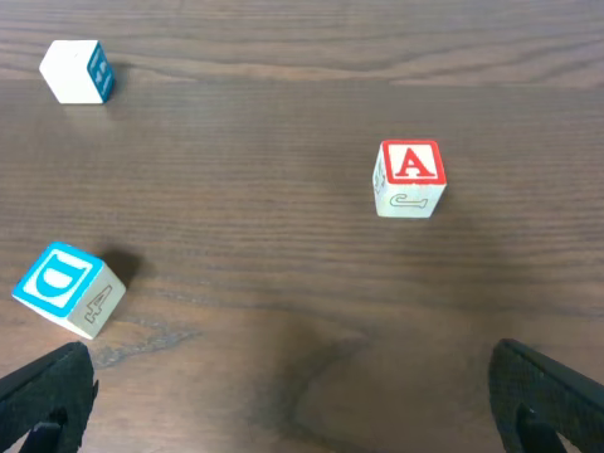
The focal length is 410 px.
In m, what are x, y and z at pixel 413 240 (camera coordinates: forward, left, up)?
(0.220, -0.059, -0.008)

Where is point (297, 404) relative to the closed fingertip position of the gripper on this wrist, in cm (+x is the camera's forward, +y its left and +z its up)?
(8.2, -0.2, -4.3)

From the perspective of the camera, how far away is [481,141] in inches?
10.18

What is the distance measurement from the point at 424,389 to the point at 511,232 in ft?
0.329

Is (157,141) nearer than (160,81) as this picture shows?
Yes

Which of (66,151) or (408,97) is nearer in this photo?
(66,151)

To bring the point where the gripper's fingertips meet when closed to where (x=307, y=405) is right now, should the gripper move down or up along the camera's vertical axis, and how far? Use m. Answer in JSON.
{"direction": "down", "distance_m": 0.043}

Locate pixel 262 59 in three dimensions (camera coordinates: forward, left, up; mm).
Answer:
(298, 29, 123)

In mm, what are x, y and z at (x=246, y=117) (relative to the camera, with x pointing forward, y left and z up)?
(266, 37, 72)

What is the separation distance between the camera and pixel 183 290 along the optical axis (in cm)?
20.3

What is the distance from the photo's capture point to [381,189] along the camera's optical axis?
21.7 cm

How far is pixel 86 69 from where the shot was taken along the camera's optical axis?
24.7 cm

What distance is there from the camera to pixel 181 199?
23.2 cm

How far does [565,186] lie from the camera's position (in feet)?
0.791

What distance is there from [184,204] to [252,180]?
42 mm

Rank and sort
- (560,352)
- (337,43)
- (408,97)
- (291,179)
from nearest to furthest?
1. (560,352)
2. (291,179)
3. (408,97)
4. (337,43)

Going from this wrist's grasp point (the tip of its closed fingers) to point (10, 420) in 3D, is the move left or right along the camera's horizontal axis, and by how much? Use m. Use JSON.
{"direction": "left", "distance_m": 0.045}

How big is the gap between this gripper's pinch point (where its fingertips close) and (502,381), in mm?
49

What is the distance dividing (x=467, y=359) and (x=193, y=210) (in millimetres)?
158

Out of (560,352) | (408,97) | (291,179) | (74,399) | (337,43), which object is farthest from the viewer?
(337,43)

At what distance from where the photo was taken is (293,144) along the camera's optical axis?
0.255 metres

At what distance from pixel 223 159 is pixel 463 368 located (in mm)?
171

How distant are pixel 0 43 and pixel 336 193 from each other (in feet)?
0.959

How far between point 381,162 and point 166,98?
0.513 feet

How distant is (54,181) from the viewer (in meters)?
0.236

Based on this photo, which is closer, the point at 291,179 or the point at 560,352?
the point at 560,352

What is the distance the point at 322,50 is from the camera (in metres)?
0.304
